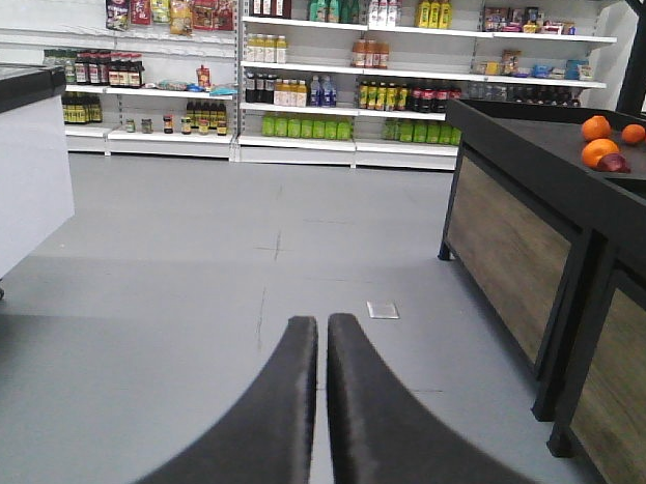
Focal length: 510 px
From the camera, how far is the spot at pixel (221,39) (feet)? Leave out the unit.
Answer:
12.8
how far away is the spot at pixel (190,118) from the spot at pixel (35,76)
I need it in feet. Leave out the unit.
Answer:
7.8
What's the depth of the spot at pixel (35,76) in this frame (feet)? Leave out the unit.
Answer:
5.0
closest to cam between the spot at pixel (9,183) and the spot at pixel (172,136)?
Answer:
spot at pixel (9,183)
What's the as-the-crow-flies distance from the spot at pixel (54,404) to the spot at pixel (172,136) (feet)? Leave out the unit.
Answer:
8.9
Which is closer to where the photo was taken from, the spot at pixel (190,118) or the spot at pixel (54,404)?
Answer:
spot at pixel (54,404)
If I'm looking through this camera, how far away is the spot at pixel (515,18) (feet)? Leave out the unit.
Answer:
12.6
